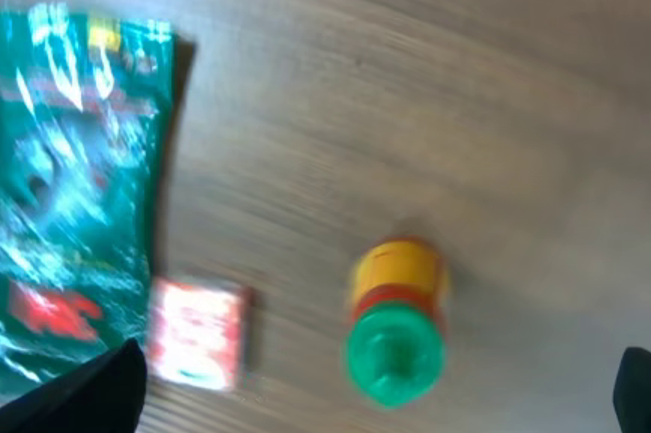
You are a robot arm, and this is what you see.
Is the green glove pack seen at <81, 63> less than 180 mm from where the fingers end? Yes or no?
no
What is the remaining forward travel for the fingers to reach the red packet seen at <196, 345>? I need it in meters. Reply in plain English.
The approach depth from the fingertips to the red packet seen at <196, 345> is about 0.191 m.
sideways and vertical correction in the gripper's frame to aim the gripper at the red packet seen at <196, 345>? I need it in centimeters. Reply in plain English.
The in-plane displacement from the gripper axis to the red packet seen at <196, 345> amounts to 13.0 cm to the left and 16.7 cm down.
